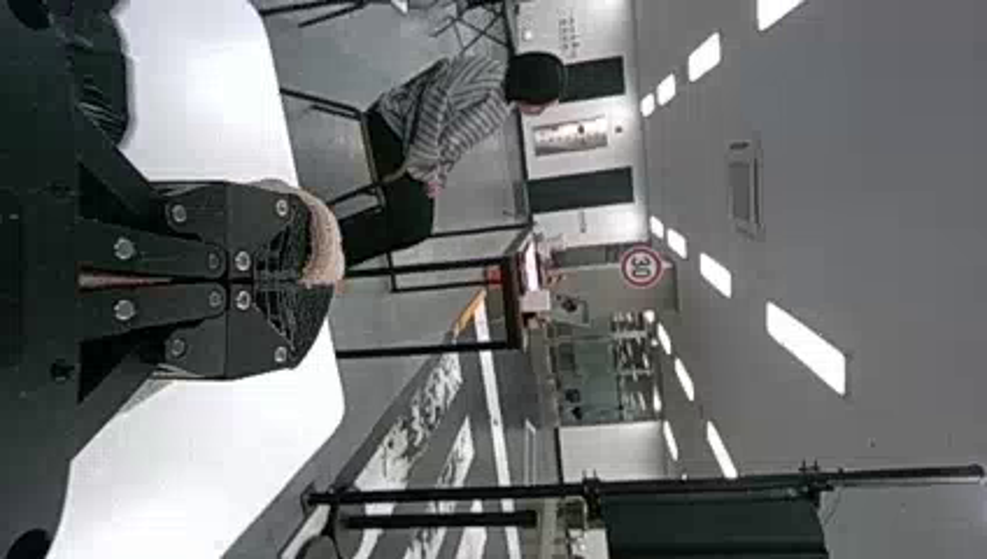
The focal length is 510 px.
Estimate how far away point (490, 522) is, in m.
2.171
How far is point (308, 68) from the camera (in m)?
2.505
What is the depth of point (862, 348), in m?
3.028
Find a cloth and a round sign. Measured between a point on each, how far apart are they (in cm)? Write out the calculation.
Cloth: at (448, 110), depth ≈ 191.1 cm
Round sign: at (643, 264), depth ≈ 560.0 cm
Gap across the image ≈ 184.4 cm
Depth gap = 560.0 − 191.1 = 368.9 cm
Straight-line distance = √(gap across the image² + depth gap²) = √(184.4² + 368.9²) = 412.4 cm
